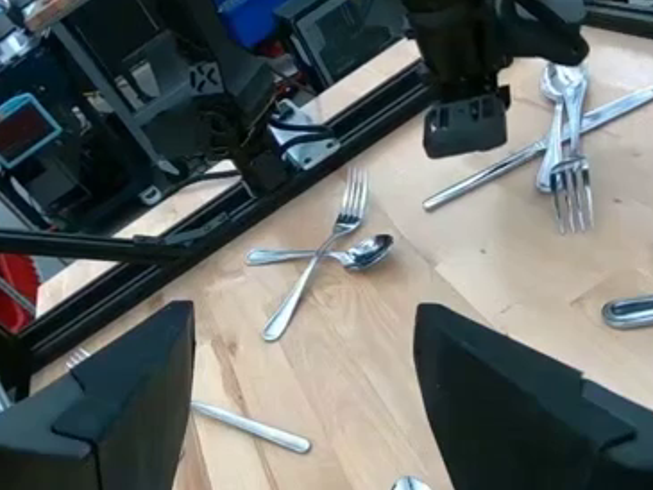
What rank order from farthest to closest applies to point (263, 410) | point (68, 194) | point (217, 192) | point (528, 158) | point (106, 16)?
point (106, 16) → point (68, 194) → point (217, 192) → point (528, 158) → point (263, 410)

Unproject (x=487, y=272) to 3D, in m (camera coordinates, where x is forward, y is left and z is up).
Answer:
(0.457, -0.119, -0.020)

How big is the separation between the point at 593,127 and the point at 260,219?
334 millimetres

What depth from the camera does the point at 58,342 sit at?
2.054 ft

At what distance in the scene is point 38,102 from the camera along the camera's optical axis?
2.295 metres

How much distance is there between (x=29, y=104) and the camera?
7.464 feet

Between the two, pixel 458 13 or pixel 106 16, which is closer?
pixel 458 13

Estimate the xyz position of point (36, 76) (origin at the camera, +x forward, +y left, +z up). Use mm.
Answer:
(2314, 1244, 725)

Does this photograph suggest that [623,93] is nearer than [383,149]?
Yes

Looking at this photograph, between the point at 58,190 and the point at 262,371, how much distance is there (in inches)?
100.26

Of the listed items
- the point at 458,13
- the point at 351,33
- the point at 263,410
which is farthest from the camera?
the point at 351,33

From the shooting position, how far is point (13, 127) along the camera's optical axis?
90.01 inches

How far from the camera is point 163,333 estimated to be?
8.6 centimetres

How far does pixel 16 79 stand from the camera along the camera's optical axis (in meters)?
2.273

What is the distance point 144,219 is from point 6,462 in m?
0.757

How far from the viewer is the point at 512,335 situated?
41.1 cm

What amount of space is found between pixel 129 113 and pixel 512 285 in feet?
8.261

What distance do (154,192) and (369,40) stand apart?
3.969 feet

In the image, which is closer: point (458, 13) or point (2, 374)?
point (458, 13)

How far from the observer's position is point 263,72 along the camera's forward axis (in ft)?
1.885

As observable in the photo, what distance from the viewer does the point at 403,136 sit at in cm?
64.0

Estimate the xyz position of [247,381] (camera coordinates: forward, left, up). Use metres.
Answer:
(0.483, 0.067, -0.114)

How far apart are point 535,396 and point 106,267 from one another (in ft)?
2.309
